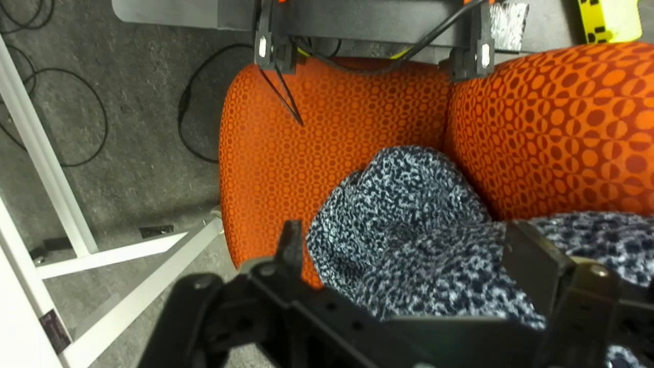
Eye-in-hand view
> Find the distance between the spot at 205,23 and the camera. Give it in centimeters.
Around 44.6 centimetres.
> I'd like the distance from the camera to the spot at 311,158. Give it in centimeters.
Around 70.8 centimetres.
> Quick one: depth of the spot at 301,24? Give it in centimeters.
Around 42.2 centimetres.
